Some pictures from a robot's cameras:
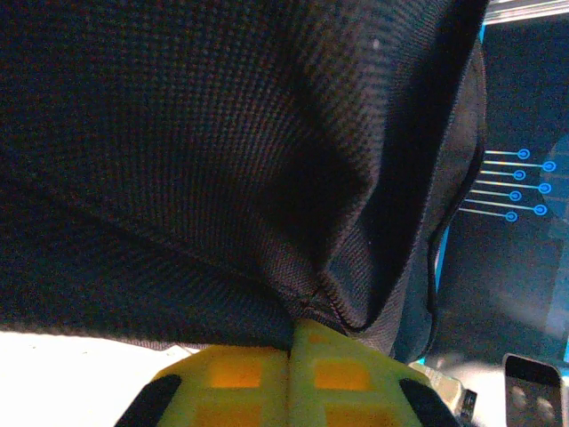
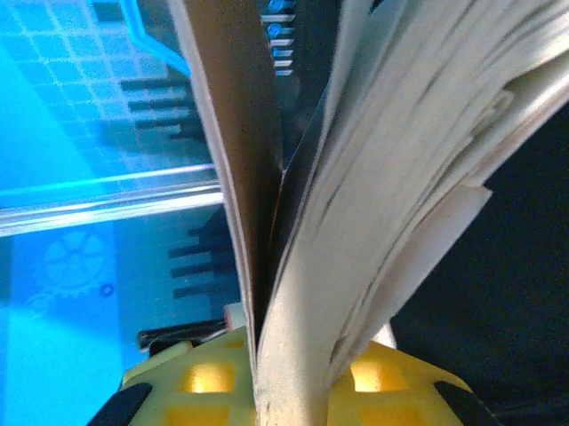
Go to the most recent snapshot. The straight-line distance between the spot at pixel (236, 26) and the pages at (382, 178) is 3.9 cm.
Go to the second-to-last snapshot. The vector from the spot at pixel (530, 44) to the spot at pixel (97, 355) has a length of 76.1 cm.
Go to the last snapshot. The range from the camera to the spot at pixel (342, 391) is 6.0 cm.
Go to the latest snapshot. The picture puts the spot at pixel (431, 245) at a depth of 6.0 cm.
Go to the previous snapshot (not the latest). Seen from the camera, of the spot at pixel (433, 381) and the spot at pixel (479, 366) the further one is the spot at pixel (479, 366).
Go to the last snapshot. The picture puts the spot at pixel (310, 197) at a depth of 5.2 cm.
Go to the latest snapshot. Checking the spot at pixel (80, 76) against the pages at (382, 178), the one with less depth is the pages at (382, 178).
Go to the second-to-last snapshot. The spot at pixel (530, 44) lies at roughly 59.3 cm from the camera.
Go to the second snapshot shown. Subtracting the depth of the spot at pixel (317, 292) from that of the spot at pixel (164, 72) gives 42.1 cm.
